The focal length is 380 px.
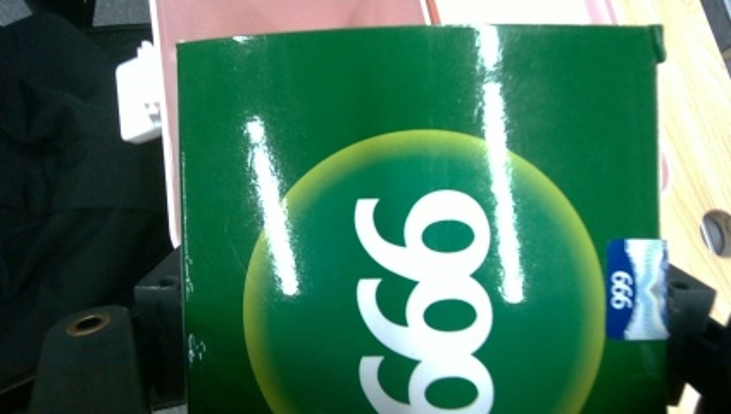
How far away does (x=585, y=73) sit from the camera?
0.062m

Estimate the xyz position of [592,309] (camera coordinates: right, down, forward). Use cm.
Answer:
(3.9, 1.8, 6.4)

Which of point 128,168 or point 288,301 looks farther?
point 128,168

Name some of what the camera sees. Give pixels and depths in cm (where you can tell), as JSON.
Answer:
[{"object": "pink case", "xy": [285, 12]}, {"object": "green box", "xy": [421, 225], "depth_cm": 6.2}]

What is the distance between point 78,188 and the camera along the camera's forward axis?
0.963ft

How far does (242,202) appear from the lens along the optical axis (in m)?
0.064

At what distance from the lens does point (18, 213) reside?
0.966ft

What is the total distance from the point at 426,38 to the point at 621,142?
0.122 feet

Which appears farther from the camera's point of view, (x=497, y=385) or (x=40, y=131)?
(x=40, y=131)

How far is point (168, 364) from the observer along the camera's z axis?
7.2 cm

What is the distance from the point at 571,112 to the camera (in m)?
0.062

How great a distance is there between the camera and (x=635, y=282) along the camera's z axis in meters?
0.064

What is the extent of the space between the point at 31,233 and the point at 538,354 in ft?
1.211

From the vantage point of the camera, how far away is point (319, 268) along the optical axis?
6.3 centimetres

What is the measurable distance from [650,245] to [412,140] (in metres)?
0.045

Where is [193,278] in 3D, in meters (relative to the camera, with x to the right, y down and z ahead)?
(-0.030, 0.013, 0.065)
